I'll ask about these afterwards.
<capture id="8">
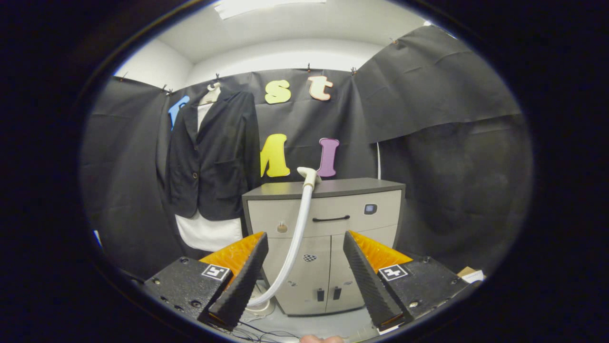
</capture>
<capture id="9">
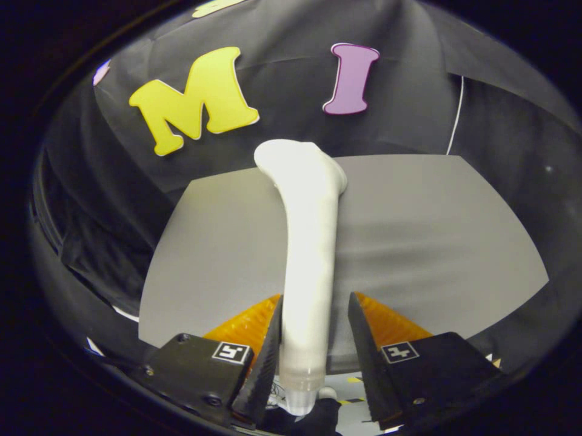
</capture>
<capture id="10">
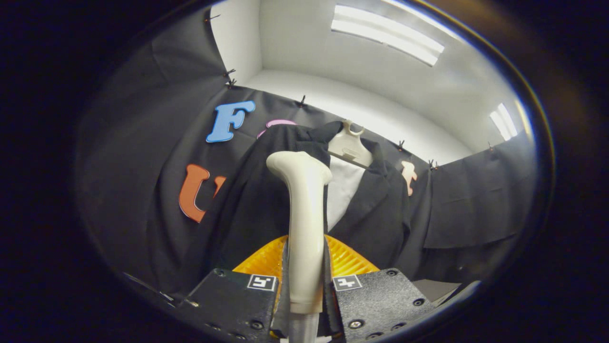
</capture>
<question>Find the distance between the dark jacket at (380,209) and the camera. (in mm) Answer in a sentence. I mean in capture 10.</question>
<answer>It's 277 millimeters away.</answer>
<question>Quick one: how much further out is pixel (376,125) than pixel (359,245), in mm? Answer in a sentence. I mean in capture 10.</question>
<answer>Depth difference is 1282 millimeters.</answer>
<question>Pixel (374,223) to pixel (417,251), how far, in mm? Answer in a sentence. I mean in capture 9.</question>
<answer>I get 50 millimeters.</answer>
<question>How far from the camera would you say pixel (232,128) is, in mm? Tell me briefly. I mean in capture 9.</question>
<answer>Roughly 526 millimeters from the viewpoint.</answer>
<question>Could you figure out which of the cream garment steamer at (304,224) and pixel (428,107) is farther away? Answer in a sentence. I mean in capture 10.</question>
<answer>Pixel (428,107) is more distant.</answer>
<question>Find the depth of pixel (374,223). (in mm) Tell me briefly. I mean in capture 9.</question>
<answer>Estimated at 167 millimeters.</answer>
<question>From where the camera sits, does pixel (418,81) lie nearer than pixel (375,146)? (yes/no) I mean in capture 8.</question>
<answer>Yes</answer>
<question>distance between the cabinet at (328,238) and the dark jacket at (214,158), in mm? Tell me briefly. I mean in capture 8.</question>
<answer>roughly 526 millimeters</answer>
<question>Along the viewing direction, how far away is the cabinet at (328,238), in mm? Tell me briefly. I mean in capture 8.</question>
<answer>About 454 millimeters.</answer>
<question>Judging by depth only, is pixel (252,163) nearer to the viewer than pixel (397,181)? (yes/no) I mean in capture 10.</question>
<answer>Yes</answer>
